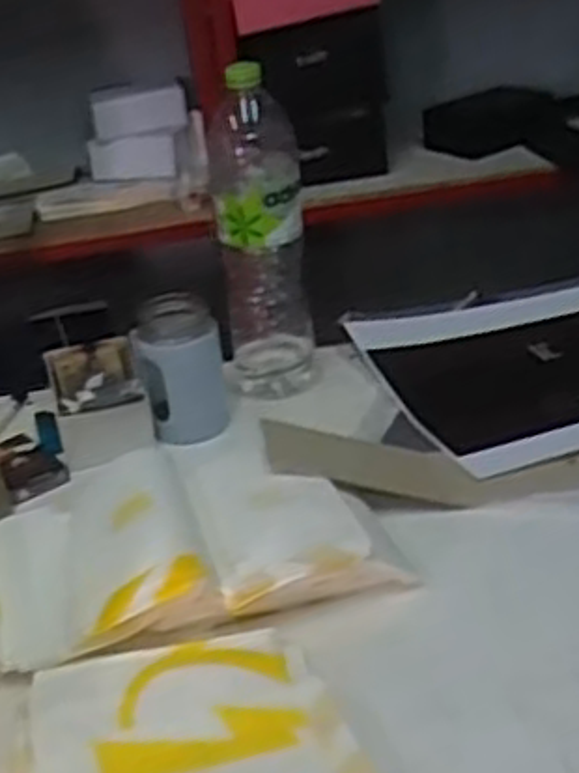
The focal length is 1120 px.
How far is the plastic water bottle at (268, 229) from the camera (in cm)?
109.5
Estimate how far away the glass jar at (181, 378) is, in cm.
110.7
